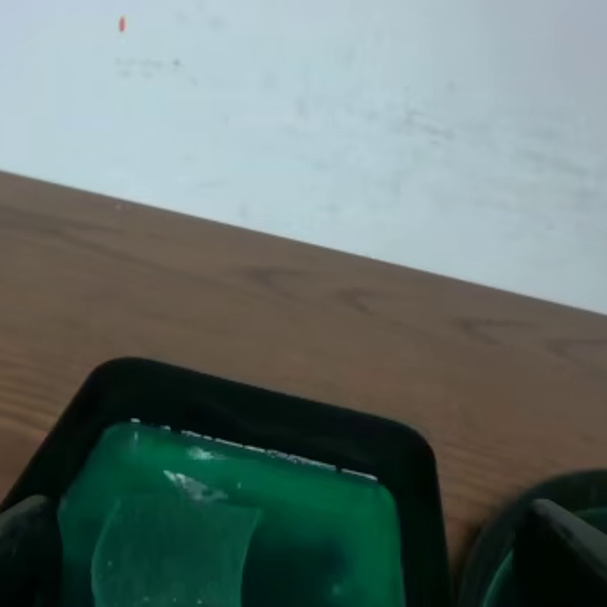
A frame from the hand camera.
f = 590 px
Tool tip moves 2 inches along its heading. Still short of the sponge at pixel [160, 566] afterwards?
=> Yes.
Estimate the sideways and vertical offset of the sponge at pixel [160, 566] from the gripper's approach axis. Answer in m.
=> 0.051 metres left, 0.118 metres down.
